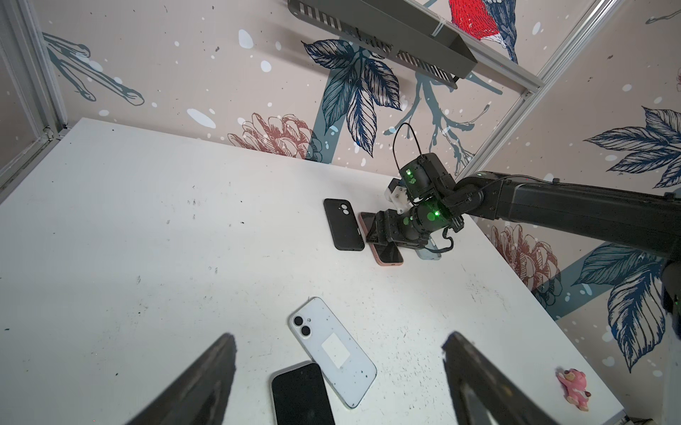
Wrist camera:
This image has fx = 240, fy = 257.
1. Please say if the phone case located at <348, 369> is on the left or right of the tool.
right
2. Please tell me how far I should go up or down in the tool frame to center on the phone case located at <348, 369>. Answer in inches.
10.9 down
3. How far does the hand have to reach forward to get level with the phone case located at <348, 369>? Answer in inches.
6.2
